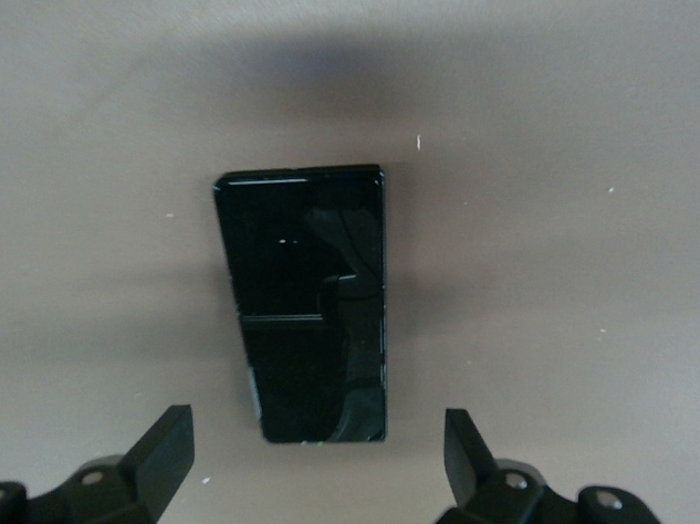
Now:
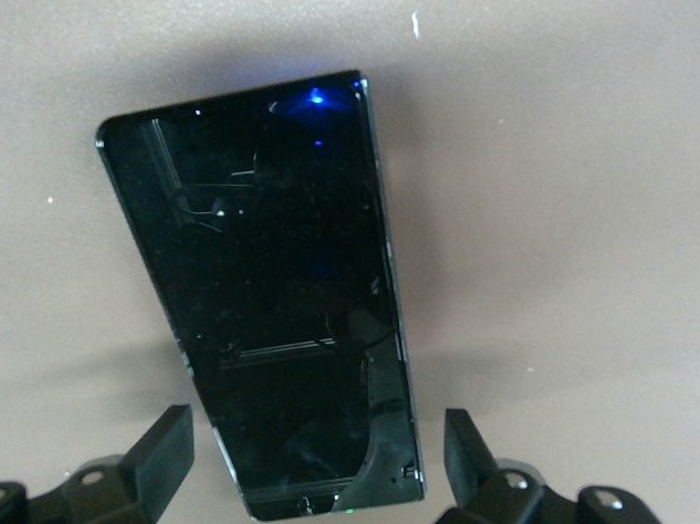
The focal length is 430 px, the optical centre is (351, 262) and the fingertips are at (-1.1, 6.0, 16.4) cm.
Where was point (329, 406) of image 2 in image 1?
[327, 371]
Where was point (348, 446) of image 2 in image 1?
[334, 400]
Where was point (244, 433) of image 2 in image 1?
[271, 380]
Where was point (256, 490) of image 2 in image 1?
[273, 420]
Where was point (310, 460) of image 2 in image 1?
[311, 408]
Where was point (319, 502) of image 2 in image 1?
[314, 436]
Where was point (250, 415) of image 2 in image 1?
[276, 369]
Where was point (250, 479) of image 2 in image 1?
[270, 412]
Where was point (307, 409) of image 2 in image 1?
[314, 371]
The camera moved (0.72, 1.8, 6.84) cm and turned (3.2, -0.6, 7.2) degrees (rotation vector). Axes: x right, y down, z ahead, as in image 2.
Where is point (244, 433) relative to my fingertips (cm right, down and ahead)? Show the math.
Match in image 1: (271, 380)
Lens distortion: small
With the camera's turn undone = (271, 380) rotated by (-3.2, 0.6, -7.2) degrees = (291, 415)
Disparity in x = 291 - 244 = 47 px
Pixels from centre = 291 - 351 = -60 px
Depth = (focal length * move right - pixels from centre * move ahead) / disparity = (430 * 0.72 - (-60) * 6.84) / 47 = (309.6 - (-410.4)) / 47 = 720 / 47 = 15.3 cm
Right of the camera = (x - centre x) * depth / focal length = (244 - 351) * 15.3 / 430 = -3.8 cm
Down from the camera = (y - centre y) * depth / focal length = (433 - 262) * 15.3 / 430 = 6.1 cm
From the fingertips = (right, down, depth) - fingertips = (-3.8, 6.1, 15.3) - (-1.1, 6.0, 16.4) = (-2.7, 0.1, -1.1) cm
Would the fingertips close on that exact spot? maybe
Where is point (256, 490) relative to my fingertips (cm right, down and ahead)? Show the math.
Match in image 1: (273, 420)
Lens distortion: small
With the camera's turn undone = (273, 420) rotated by (-3.2, 0.6, -7.2) degrees = (298, 456)
Disparity in x = 298 - 256 = 42 px
Pixels from centre = 298 - 351 = -53 px
Depth = (focal length * move right - pixels from centre * move ahead) / disparity = (430 * 0.72 - (-53) * 6.84) / 42 = (309.6 - (-362.52)) / 42 = 672.12 / 42 = 16.0 cm
Right of the camera = (x - centre x) * depth / focal length = (256 - 351) * 16.0 / 430 = -3.5 cm
Down from the camera = (y - centre y) * depth / focal length = (490 - 262) * 16.0 / 430 = 8.5 cm
From the fingertips = (right, down, depth) - fingertips = (-3.5, 8.5, 16.0) - (-1.1, 6.0, 16.4) = (-2.4, 2.5, -0.4) cm
Would the fingertips close on that exact spot? no
